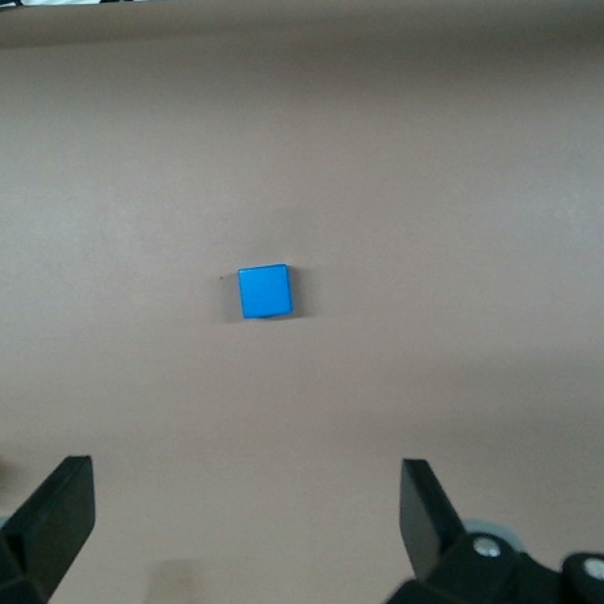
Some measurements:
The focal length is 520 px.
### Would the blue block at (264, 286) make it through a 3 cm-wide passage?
No.

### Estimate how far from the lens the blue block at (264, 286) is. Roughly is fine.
21 in.

